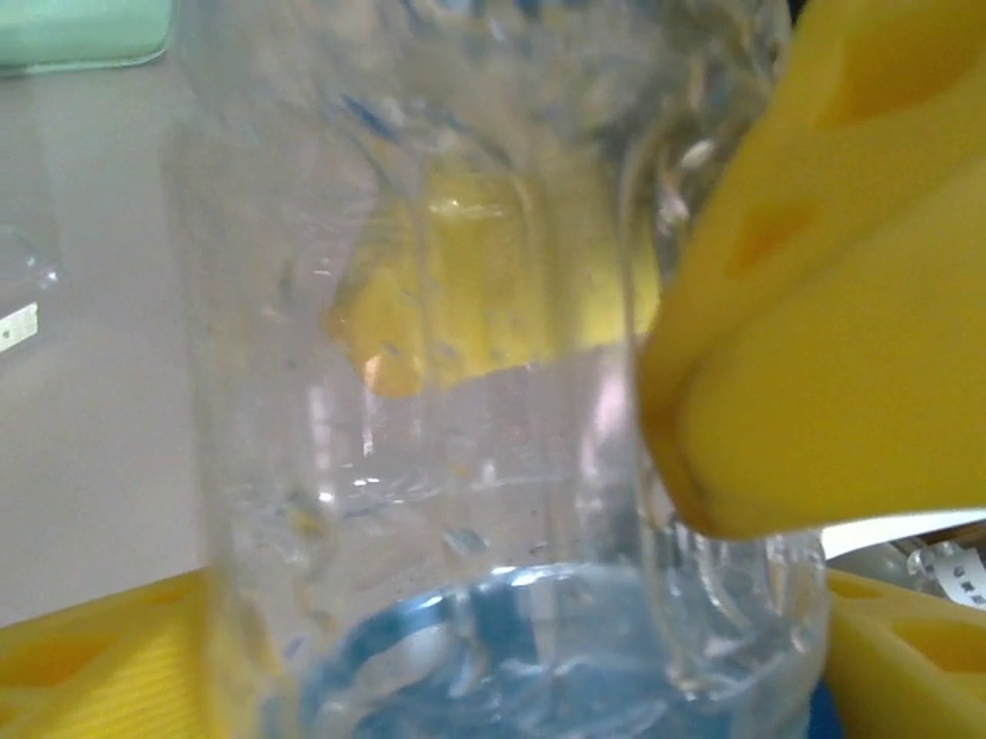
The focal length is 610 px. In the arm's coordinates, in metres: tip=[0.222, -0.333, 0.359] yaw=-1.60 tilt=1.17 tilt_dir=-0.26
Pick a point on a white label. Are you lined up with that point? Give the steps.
White label: at (19, 327)
Going straight down, the gripper lands: below the image
Error right in the image ≈ -0.185 m
Error up in the image ≈ 0.226 m
Image right, in the arm's axes = (cos(yaw), sin(yaw)) = (cos(-1.60), sin(-1.60)) = (-0.029, -1.000)
Image up, in the arm's axes = (-sin(yaw), cos(yaw)) = (1.000, -0.029)
Move = error right × image right + error up × image up = -0.185 × (-0.029, -1.000) + 0.226 × (1.000, -0.029) = (0.231, 0.178) m
Goal = tip + move = (0.222, -0.333) + (0.231, 0.178) = (0.453, -0.155) m
Length of the move = √(0.231² + 0.178²) = 0.292 m
Lined up (within 0.02 m)? 0.292 ≥ 0.02, so no
